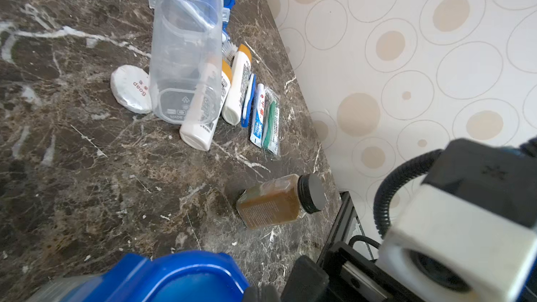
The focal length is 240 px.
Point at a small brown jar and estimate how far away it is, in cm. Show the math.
Location: (279, 201)
Edges: (239, 213), (323, 188)
Size in the image = sqrt((323 - 239)**2 + (213 - 188)**2) = 88 px
True size ~ 11.1 cm
Depth = focal length * true size / size in the image = 240 * 11.1 / 88 = 30.3 cm
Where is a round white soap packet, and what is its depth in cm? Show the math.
Location: (128, 78)
Edges: (128, 65), (132, 111)
Size in the image = sqrt((132 - 128)**2 + (111 - 65)**2) = 46 px
True size ~ 4.4 cm
Depth = focal length * true size / size in the image = 240 * 4.4 / 46 = 23.0 cm
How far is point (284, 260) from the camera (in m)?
0.37
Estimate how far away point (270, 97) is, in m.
0.44
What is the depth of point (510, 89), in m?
0.48
